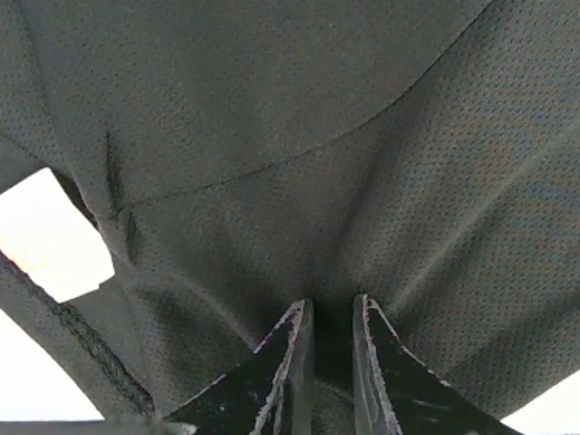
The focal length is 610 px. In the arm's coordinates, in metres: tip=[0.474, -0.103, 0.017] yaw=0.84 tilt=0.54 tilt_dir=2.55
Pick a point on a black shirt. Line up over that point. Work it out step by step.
Black shirt: at (453, 98)
Spot straight below the gripper: (332, 308)
Offset right in the image: about 0.026 m
Offset up in the image: about 0.053 m
Image right, in the arm's axes = (cos(yaw), sin(yaw)) = (cos(0.84), sin(0.84)) = (0.667, 0.745)
Image up, in the arm's axes = (-sin(yaw), cos(yaw)) = (-0.745, 0.667)
Move = offset right * image right + offset up * image up = 0.026 * (0.667, 0.745) + 0.053 * (-0.745, 0.667) = (-0.022, 0.055) m
Target = tip + move = (0.474, -0.103) + (-0.022, 0.055) = (0.452, -0.048) m
Distance to move = sqrt((-0.022)^2 + 0.055^2) = 0.059 m
Lined up before moving (within 0.02 m)? 0.059 >= 0.02, so no
